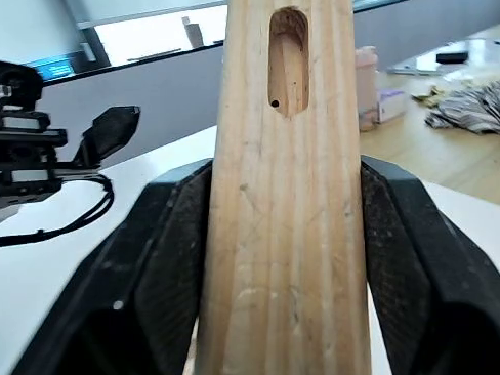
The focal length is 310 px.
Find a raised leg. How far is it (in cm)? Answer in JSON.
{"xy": [289, 3], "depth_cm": 9.5}
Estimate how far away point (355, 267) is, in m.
0.074
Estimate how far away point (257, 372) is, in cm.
6.8
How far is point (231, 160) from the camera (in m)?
0.081
